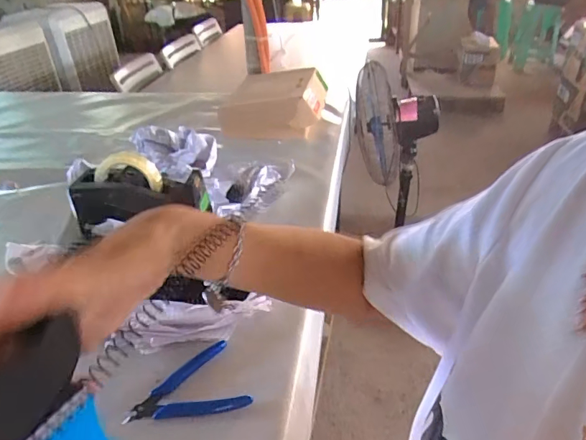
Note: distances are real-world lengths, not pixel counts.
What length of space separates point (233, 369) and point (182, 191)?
1.054 feet

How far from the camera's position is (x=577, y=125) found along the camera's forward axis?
204.6cm

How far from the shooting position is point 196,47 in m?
2.070

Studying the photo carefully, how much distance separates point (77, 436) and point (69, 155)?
834 mm

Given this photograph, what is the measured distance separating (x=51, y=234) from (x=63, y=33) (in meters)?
1.499

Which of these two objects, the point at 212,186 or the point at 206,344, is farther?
the point at 212,186

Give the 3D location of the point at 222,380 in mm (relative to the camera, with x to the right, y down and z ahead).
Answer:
(-74, 170, 464)

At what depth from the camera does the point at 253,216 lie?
751 mm

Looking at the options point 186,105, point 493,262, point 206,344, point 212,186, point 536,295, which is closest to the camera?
point 536,295

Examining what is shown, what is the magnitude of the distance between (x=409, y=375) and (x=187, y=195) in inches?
36.55

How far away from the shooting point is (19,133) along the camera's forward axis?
106.6 cm

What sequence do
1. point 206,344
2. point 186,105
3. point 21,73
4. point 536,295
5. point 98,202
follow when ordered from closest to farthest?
1. point 536,295
2. point 206,344
3. point 98,202
4. point 186,105
5. point 21,73

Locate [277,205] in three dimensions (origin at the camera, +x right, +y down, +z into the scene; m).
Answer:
(-0.028, -0.026, 0.783)

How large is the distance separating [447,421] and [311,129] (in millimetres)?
733

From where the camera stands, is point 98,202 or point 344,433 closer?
point 98,202

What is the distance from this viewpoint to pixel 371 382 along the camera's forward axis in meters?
1.316

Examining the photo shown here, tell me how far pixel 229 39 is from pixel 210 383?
6.870 ft

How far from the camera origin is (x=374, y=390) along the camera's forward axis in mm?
1303

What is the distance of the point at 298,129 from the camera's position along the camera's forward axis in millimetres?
921

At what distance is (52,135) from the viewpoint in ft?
3.433

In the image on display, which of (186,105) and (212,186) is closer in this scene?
(212,186)

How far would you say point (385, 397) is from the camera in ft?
4.186

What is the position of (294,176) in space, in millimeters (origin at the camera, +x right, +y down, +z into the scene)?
(3, -78, 791)
